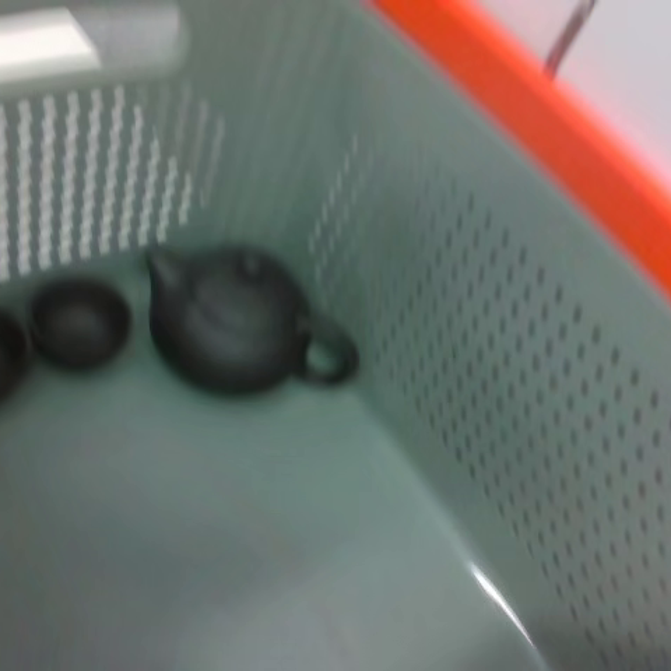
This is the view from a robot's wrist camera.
**Does the dark teapot measure less than 0.048 metres from side to side? (Y/N)**
N

**Report the depth value at the dark teapot. (Unit: m)**
0.392

